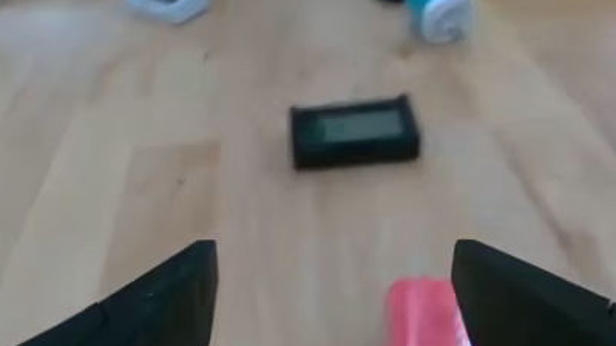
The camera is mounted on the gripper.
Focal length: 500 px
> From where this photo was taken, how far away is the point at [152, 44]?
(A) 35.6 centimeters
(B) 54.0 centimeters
A
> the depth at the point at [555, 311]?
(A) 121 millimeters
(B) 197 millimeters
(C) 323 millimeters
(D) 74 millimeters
D
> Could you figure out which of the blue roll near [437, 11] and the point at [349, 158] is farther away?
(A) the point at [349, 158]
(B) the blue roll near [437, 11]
B
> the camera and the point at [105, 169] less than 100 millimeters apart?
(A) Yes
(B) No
B
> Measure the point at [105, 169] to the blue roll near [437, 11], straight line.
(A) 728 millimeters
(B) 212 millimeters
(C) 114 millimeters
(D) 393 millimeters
B
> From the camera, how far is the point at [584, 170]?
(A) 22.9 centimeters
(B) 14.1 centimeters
A
